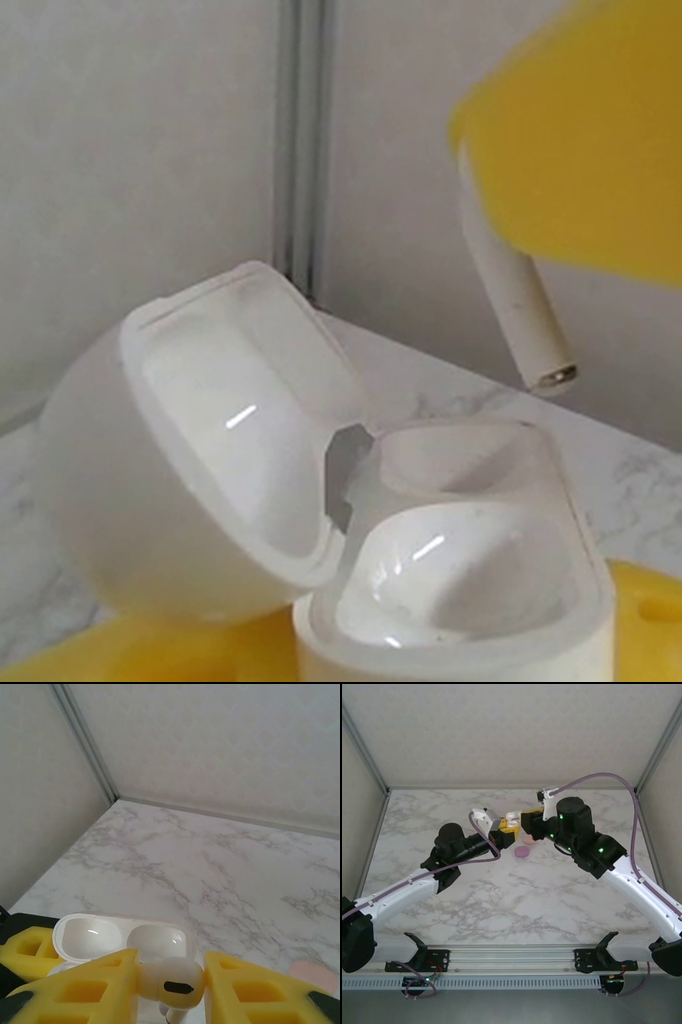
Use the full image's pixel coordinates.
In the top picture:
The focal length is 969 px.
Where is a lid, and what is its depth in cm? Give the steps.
Position in the image: (197, 444)
Endpoints: (121, 325), (300, 594)
Span in the image = sqrt((300 - 121)^2 + (594 - 325)^2) = 323 px
Actual span ≈ 2.3 cm
Distance from the camera = focal length * actual span / span in the image = 969 * 2.3 / 323 = 6.9 cm
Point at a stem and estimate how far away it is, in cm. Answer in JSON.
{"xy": [513, 296], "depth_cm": 10.0}
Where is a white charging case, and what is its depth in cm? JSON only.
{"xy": [459, 673], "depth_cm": 5.5}
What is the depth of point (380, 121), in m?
0.819
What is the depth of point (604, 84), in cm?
7.5
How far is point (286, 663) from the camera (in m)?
0.068
